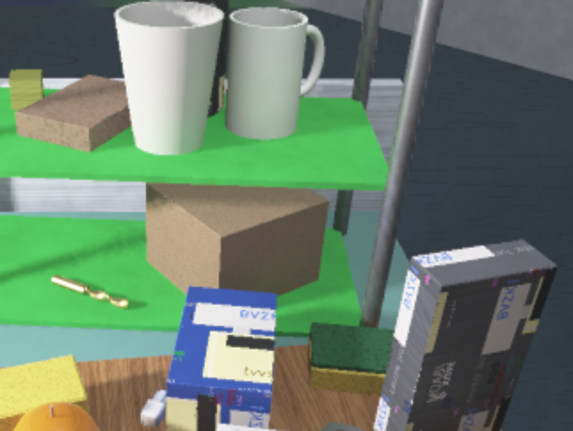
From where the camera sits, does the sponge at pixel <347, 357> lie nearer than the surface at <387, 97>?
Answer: yes
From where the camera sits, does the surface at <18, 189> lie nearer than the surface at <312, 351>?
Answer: no
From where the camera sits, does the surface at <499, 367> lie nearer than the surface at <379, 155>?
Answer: yes
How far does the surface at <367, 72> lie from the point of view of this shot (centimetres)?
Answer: 77.6 cm
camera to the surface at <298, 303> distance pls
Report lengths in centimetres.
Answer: 73.2 cm
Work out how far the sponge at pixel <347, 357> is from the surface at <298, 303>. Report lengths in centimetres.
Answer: 11.7 cm
